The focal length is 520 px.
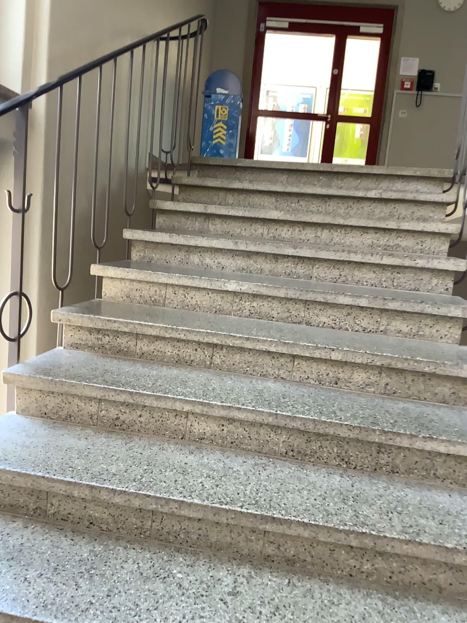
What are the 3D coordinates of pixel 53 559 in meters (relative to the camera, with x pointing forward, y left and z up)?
(1.31, 0.45, -0.64)

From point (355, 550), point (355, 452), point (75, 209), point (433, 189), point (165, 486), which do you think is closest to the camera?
point (355, 550)

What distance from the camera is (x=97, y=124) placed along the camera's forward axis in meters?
2.70

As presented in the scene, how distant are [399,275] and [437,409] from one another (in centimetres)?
75

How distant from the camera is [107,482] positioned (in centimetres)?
141

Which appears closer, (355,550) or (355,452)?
(355,550)

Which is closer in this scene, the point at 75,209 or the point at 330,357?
the point at 330,357

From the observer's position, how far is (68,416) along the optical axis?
177cm

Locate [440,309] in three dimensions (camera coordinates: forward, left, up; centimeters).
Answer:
(200, -80, -2)

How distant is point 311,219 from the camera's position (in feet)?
8.85

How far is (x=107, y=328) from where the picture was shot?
6.57 feet

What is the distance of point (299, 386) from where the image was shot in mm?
1843

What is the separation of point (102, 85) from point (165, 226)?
83cm

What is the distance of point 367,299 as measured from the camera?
2.10m

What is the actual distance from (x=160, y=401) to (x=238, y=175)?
1906 millimetres

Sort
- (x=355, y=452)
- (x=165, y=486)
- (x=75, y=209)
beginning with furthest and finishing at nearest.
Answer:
(x=75, y=209) > (x=355, y=452) > (x=165, y=486)

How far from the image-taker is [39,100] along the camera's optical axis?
2.14m

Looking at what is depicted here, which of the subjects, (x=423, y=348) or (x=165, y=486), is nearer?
(x=165, y=486)

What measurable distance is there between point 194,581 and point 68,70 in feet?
7.62

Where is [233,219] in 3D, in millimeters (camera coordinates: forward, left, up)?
(2812, -5, 465)

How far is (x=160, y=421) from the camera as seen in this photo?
170cm

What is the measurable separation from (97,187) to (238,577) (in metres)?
1.82

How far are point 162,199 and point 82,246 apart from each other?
78 cm
